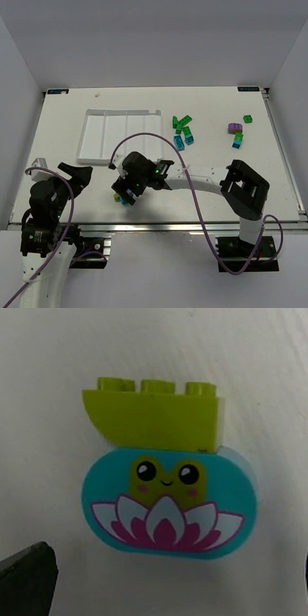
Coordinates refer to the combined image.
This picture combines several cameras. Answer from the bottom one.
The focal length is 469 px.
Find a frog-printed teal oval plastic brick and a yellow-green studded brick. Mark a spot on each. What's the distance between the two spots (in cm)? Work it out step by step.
Frog-printed teal oval plastic brick: pixel (170, 505), depth ≈ 16.5 cm
Yellow-green studded brick: pixel (154, 408), depth ≈ 15.9 cm
Gap in the image plane ≈ 3.3 cm
Depth gap = 16.5 - 15.9 = 0.6 cm
Total distance = √(gap in the image plane² + depth gap²) = √(3.3² + 0.6²) = 3.4 cm
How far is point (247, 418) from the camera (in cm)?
18.7
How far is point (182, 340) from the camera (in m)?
0.183
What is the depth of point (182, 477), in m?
0.163
